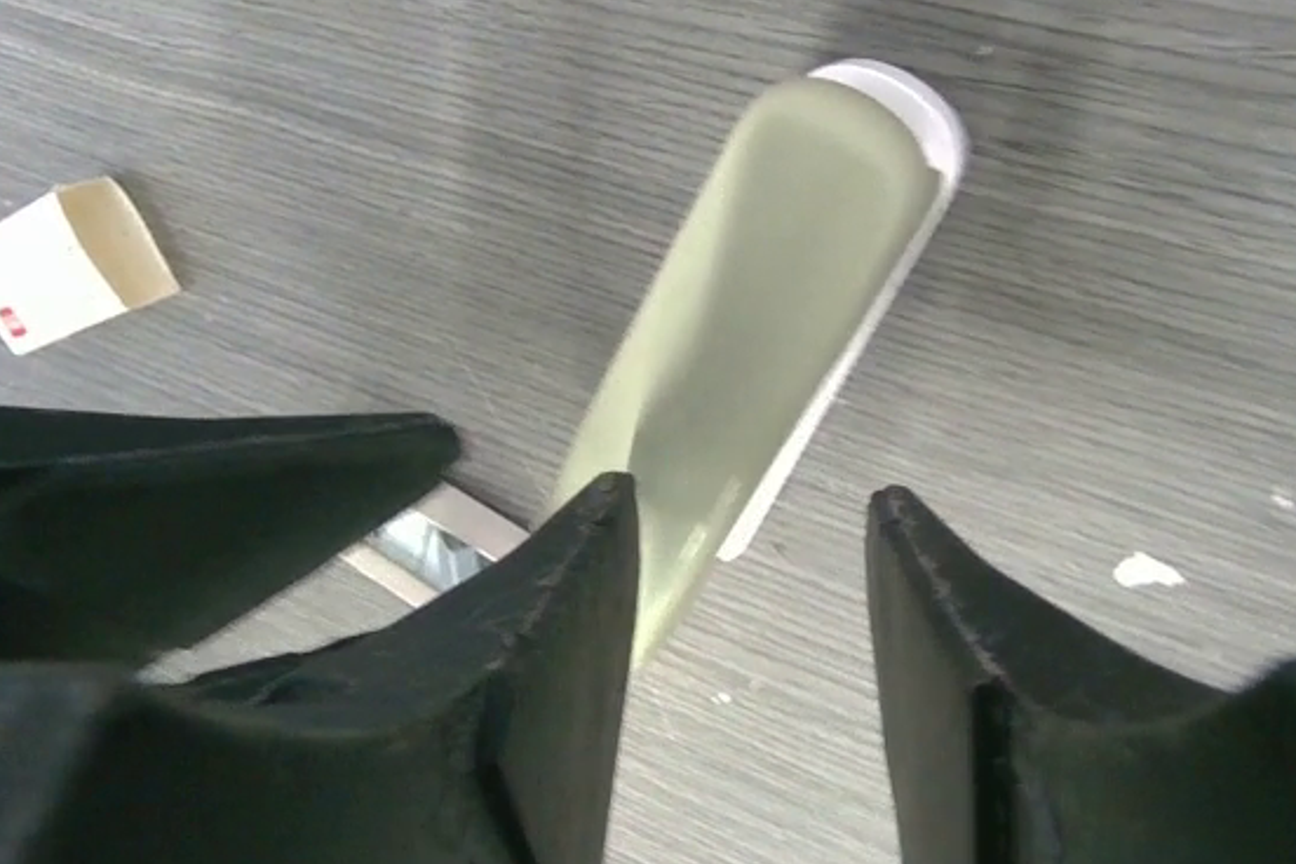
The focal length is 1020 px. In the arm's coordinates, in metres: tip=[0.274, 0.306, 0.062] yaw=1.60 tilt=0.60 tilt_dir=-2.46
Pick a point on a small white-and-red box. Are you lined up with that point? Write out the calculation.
Small white-and-red box: pixel (55, 261)
Spot straight below the gripper: (753, 502)
Offset right in the picture: about -0.192 m
Offset up in the picture: about 0.008 m
Picture right, in the arm's axes = (cos(yaw), sin(yaw)) = (cos(1.60), sin(1.60)) = (-0.029, 1.000)
Picture up, in the arm's axes = (-sin(yaw), cos(yaw)) = (-1.000, -0.029)
Move = offset right * picture right + offset up * picture up = -0.192 * (-0.029, 1.000) + 0.008 * (-1.000, -0.029) = (-0.002, -0.192) m
New position = tip + move = (0.274, 0.306) + (-0.002, -0.192) = (0.272, 0.114) m
Length of the move = sqrt((-0.002)^2 + (-0.192)^2) = 0.192 m
Lined up (within 0.02 m)? 0.192 >= 0.02, so no
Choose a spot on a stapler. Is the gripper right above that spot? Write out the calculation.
Stapler: pixel (773, 301)
Spot straight below the gripper: (753, 502)
Offset right in the picture: about 0.002 m
Offset up in the picture: about 0.031 m
Picture right, in the arm's axes = (cos(yaw), sin(yaw)) = (cos(1.60), sin(1.60)) = (-0.029, 1.000)
Picture up, in the arm's axes = (-sin(yaw), cos(yaw)) = (-1.000, -0.029)
Move = offset right * picture right + offset up * picture up = 0.002 * (-0.029, 1.000) + 0.031 * (-1.000, -0.029) = (-0.031, 0.001) m
New position = tip + move = (0.274, 0.306) + (-0.031, 0.001) = (0.243, 0.307) m
Length of the move = sqrt((-0.031)^2 + 0.001^2) = 0.031 m
Lined up (within 0.02 m)? 0.031 >= 0.02, so no
